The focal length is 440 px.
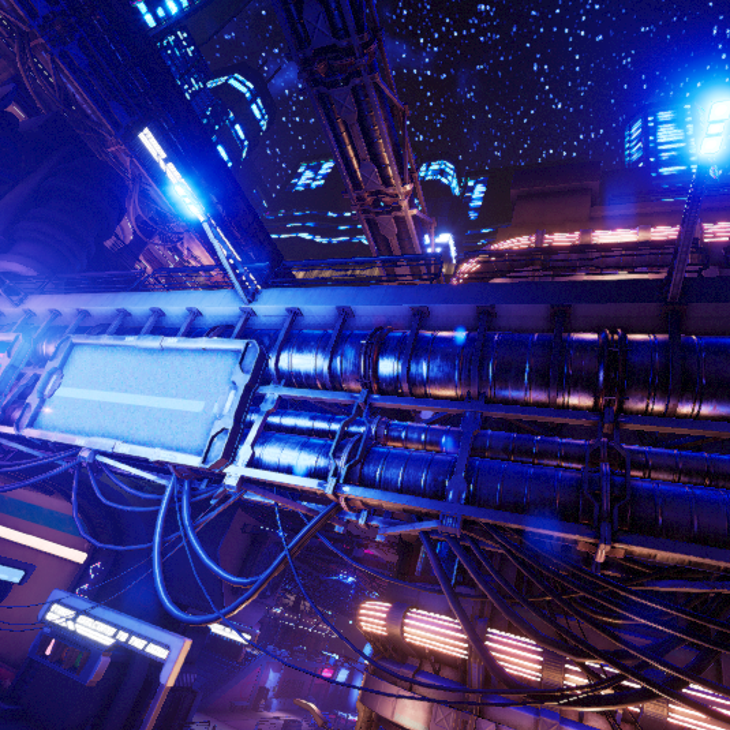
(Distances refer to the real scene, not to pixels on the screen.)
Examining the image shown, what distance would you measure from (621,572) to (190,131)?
173ft

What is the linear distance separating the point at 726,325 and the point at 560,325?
3.01 m

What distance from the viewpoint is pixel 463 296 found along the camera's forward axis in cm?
969

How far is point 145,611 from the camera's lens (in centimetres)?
2803

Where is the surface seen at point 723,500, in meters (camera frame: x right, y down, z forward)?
(5.79, 2.18, 6.55)

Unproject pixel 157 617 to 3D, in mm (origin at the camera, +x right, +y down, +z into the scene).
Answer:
(-13655, 16791, 28846)

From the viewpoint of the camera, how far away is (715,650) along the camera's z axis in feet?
19.6

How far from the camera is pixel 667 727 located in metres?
7.78

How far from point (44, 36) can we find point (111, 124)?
21.1ft

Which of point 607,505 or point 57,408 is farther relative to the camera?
point 57,408

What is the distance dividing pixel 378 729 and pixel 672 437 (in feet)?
36.2

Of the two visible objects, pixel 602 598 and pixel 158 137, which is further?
pixel 158 137

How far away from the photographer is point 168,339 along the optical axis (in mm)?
11649

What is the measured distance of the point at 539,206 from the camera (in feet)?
69.4

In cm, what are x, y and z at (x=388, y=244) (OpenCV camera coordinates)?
(118, -565, 2113)

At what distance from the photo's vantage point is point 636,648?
20.0 feet

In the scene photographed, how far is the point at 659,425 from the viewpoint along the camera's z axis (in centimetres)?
729

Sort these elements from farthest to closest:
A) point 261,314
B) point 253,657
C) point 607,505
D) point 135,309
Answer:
point 253,657 > point 135,309 > point 261,314 > point 607,505

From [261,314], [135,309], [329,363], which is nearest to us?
[329,363]

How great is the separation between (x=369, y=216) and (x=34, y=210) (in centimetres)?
1500

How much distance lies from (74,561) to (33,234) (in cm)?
2314

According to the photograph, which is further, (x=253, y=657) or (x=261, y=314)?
(x=253, y=657)

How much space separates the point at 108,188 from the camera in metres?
23.6
